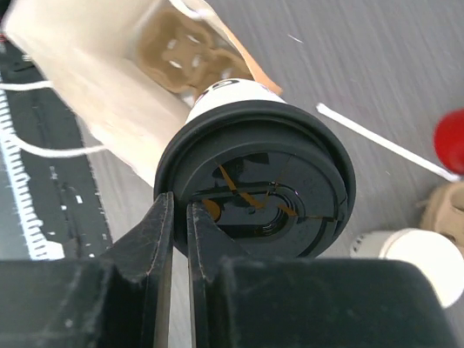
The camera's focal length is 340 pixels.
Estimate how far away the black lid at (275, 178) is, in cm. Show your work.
Real size: about 8.3 cm
Edge pixels: (157, 175), (355, 181)
Size in pixels = sqrt((355 - 157)^2 + (181 - 175)^2) = 198 px
Distance from the camera = focal length * real size / size in pixels = 340 * 8.3 / 198 = 14.3 cm
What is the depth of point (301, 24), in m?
0.55
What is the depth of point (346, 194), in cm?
13.6
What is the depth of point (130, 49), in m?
0.48
